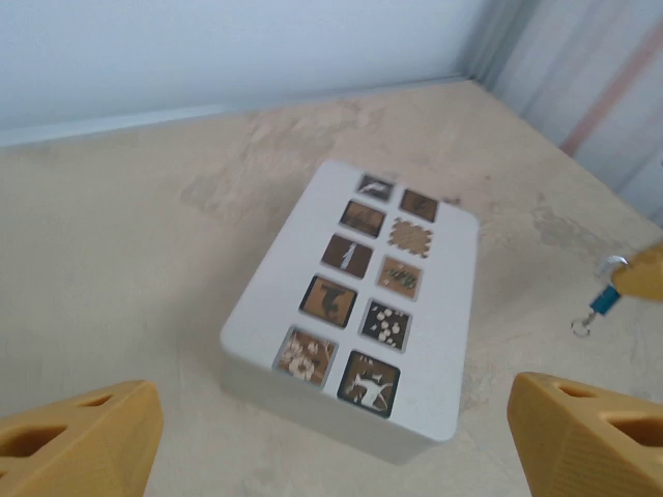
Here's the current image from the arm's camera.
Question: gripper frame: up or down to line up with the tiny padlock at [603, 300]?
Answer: To aim directly at the tiny padlock at [603, 300], the end effector must shift, in its own frame, down.

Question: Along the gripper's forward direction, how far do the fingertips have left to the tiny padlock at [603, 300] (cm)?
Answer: 21.4 cm from the fingertips.

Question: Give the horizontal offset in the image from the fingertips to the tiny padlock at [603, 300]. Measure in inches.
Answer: Roughly 9.0 in right for the tiny padlock at [603, 300].

